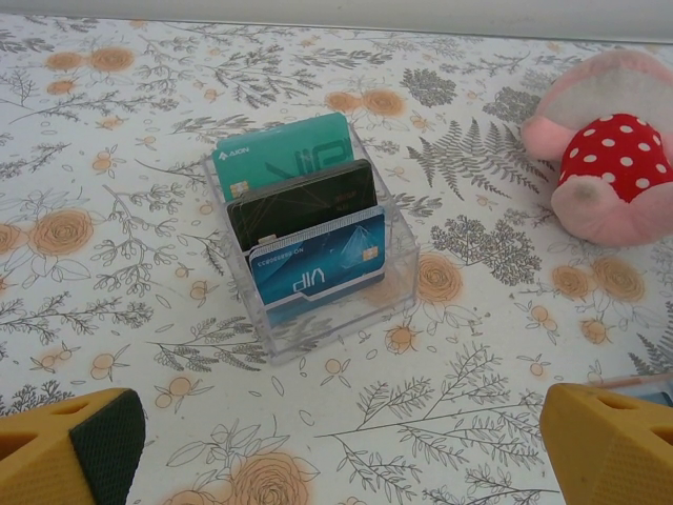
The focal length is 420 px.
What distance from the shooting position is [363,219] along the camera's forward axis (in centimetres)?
24.8

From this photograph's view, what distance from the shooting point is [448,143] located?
14.87 inches

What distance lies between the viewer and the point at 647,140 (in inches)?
11.94

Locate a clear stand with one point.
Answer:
(315, 305)

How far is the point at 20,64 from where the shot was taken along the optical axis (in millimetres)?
375

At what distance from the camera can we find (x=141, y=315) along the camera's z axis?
0.26 metres

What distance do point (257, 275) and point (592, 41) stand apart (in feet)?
1.79

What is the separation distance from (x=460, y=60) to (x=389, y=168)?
0.20 meters

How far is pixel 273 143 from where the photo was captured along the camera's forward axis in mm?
257

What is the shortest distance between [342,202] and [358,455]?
14.7 centimetres

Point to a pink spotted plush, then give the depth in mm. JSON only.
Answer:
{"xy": [605, 158], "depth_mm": 300}

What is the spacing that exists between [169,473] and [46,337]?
11.2 centimetres

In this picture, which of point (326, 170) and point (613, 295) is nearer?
point (326, 170)

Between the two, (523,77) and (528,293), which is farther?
(523,77)

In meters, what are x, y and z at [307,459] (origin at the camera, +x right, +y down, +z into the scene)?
(-0.013, 0.113, 0.225)

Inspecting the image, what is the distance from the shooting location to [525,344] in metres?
0.28

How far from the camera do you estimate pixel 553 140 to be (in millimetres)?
337

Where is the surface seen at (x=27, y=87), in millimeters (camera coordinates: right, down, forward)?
(-267, -145, 360)

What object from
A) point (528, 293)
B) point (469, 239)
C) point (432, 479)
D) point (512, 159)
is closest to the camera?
point (432, 479)
